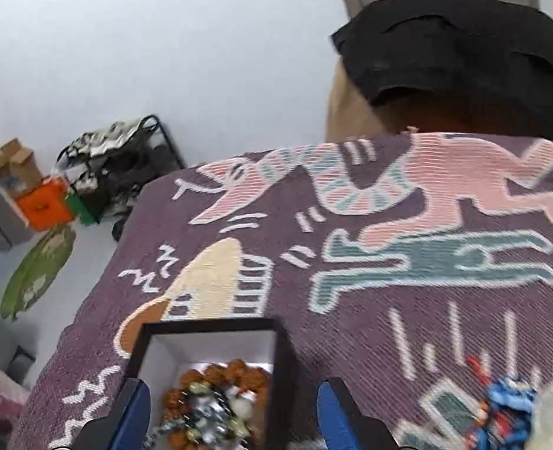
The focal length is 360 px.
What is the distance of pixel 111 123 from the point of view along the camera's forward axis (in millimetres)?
1819

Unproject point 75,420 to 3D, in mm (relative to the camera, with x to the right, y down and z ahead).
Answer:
(-175, 165, 247)

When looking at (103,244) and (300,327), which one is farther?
(103,244)

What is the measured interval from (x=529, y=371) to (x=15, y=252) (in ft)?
9.621

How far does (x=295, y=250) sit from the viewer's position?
1.127 feet

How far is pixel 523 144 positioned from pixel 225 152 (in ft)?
5.481

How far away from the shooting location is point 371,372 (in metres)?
0.231

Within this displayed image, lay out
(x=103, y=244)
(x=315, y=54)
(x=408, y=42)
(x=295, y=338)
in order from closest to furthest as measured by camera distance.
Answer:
(x=295, y=338) → (x=408, y=42) → (x=315, y=54) → (x=103, y=244)

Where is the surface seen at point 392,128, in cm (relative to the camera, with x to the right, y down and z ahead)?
(18.7, -16.0, 55.2)

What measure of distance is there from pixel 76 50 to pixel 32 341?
59.29 inches

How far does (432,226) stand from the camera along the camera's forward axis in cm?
32.2

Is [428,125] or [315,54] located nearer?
[428,125]

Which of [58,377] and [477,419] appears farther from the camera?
[58,377]

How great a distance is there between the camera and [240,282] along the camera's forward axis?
329 mm

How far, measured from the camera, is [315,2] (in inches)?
51.94

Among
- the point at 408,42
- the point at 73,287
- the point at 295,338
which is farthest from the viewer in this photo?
the point at 73,287

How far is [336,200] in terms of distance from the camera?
1.267ft

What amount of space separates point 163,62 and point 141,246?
4.789 feet

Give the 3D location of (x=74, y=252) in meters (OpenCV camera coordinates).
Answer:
(-1.180, 0.123, 1.901)

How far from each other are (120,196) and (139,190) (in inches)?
6.07

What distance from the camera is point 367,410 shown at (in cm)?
21.1

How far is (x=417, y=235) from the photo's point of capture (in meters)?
0.319

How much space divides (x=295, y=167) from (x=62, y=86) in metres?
1.864
